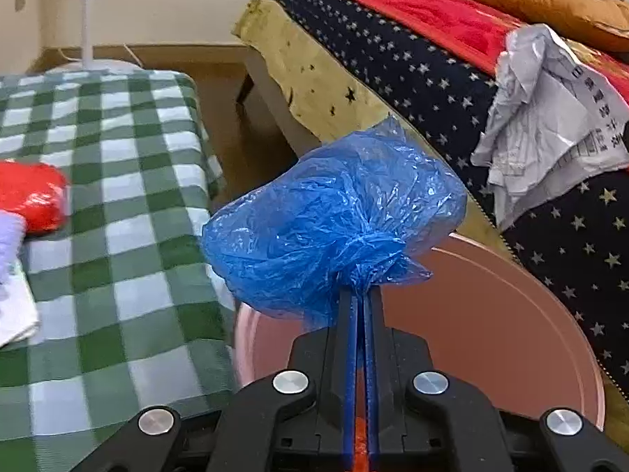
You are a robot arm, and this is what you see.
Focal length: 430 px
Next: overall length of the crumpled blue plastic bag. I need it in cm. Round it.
Around 8 cm, longest side.
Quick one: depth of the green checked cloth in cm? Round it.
It's about 17 cm away.
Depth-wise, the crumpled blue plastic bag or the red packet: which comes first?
The crumpled blue plastic bag is in front.
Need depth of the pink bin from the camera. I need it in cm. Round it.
Roughly 34 cm from the viewpoint.
